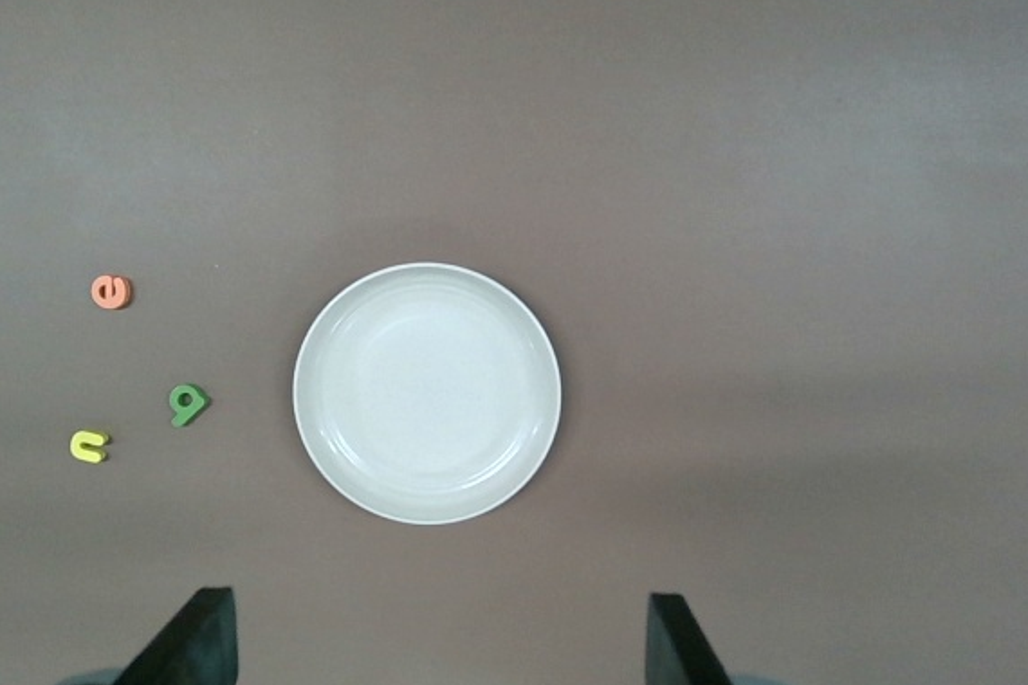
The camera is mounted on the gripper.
**What depth does the camera see the plate at? Round it.**
54 centimetres

**10 centimetres of clearance, enough for the plate?**
nope

